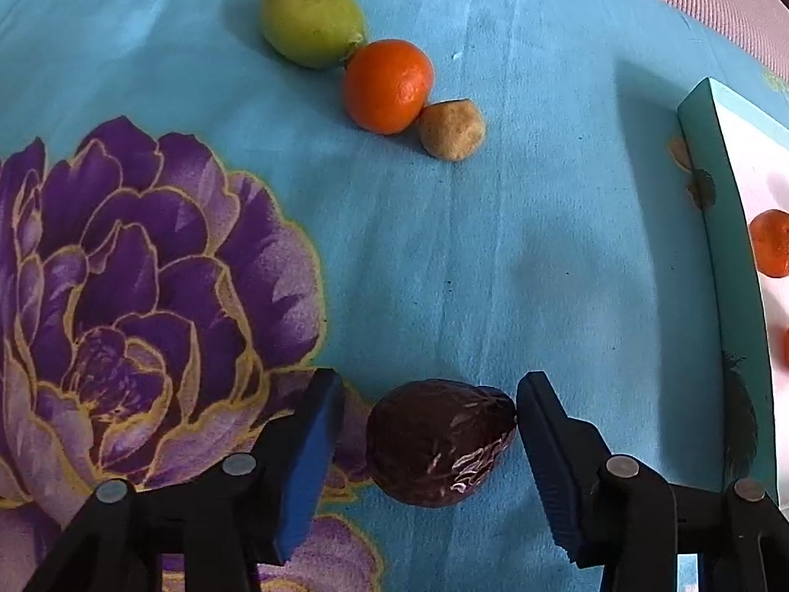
(1) Which way does the small tan fruit at (452, 129) slide in the picture if it's pulled toward the green fruit at (311, 17), left or right?
1. left
2. right
Solution: 1
(2) Would it be a mistake to describe the dark wrinkled date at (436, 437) as being to the left of the green fruit at (311, 17) in this photo?
1. no
2. yes
Solution: 2
(3) Assuming the dark wrinkled date and the small tan fruit at (452, 129) were identical in real size, which would cover fewer pixels, the small tan fruit at (452, 129) or the dark wrinkled date?
1. the dark wrinkled date
2. the small tan fruit
Solution: 2
(4) Which of the dark wrinkled date or the small tan fruit at (452, 129) has the larger y coordinate if y increases upward in the image?
1. the small tan fruit
2. the dark wrinkled date
Solution: 1
